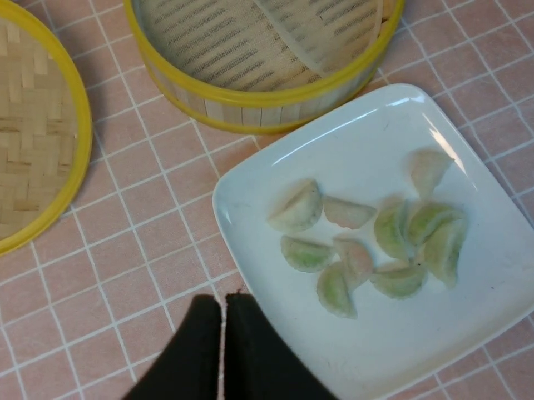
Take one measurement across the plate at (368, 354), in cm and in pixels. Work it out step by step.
Physical span: about 24.0 cm
Edge pixels: (304, 125), (456, 359)
Apparent span = sqrt((456 - 304)^2 + (359 - 125)^2) = 279 px
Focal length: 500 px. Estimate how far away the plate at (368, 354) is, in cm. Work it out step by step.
Depth = focal length * physical span / apparent span = 500 * 24.0 / 279 = 43.0 cm
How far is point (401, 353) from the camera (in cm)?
42.7
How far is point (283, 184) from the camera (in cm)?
47.2
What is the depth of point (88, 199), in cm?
49.0
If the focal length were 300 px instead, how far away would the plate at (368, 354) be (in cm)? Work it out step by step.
Depth = focal length * physical span / apparent span = 300 * 24.0 / 279 = 25.8 cm
